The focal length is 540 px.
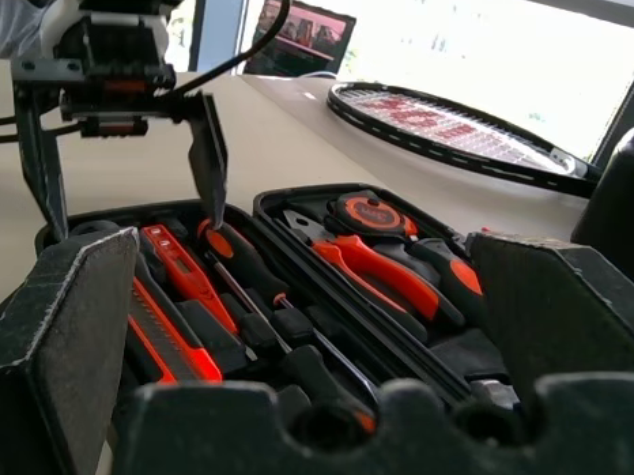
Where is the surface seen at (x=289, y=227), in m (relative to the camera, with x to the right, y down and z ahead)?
(-0.019, -0.007, 0.352)

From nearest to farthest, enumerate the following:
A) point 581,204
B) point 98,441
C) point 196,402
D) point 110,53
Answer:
1. point 196,402
2. point 98,441
3. point 110,53
4. point 581,204

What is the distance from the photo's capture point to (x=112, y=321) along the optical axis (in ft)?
0.28

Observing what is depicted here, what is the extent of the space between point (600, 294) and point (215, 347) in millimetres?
196

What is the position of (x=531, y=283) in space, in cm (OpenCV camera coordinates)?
(3.3, 0.7, 8.5)

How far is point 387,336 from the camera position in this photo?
0.886 feet

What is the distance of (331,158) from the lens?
1.788 ft

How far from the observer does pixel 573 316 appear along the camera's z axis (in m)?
0.07

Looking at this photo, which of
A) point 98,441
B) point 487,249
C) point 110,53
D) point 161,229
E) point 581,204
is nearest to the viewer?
point 98,441

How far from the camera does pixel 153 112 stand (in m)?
0.27

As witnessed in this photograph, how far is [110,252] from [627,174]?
18.97 inches

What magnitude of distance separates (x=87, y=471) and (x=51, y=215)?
20.8 centimetres

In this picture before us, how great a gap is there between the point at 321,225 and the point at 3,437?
0.34 m

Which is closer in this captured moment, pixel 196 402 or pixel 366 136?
pixel 196 402

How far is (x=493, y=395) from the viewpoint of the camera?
9.91 inches

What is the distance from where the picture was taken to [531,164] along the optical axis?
63.3 centimetres

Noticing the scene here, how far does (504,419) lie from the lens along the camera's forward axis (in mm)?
54

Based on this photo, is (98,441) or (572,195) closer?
(98,441)

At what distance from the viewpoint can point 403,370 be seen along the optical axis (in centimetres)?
25.5

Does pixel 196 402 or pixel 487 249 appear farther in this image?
pixel 487 249

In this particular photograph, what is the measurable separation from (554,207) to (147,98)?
43.5 cm

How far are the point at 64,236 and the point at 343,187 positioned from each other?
22.8 centimetres

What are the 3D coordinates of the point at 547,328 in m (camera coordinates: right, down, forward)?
(0.033, 0.013, 0.081)
